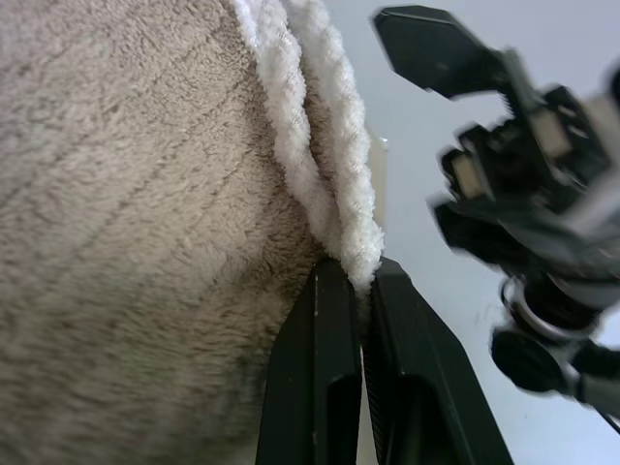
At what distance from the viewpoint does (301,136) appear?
93 millimetres

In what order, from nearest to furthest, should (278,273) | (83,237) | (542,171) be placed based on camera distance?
(83,237), (278,273), (542,171)

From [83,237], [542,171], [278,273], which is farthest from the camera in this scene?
[542,171]

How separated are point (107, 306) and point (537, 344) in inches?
11.70

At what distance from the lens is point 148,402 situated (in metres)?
0.07

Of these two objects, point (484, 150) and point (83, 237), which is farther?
point (484, 150)

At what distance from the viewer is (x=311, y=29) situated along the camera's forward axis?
10.0 centimetres

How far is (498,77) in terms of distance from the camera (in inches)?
6.08

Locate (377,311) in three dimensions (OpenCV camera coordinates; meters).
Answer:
(0.012, 0.014, 0.073)

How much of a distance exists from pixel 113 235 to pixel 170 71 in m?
0.04

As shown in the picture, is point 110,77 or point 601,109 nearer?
point 110,77

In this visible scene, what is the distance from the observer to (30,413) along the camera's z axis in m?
0.06

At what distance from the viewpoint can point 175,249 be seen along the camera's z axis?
0.247 feet

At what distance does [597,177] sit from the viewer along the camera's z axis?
5.11 inches

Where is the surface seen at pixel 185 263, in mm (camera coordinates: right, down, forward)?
(-25, 5, 76)

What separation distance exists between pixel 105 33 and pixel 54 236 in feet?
0.15

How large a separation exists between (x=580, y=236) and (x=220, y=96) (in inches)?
5.37

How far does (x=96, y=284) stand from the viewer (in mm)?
67

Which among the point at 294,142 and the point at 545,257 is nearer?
the point at 294,142

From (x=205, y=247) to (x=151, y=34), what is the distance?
5.0 cm

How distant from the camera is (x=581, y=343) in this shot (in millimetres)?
272

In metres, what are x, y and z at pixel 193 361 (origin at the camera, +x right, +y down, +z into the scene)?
(-0.022, 0.024, 0.072)

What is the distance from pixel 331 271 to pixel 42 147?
5.9 centimetres
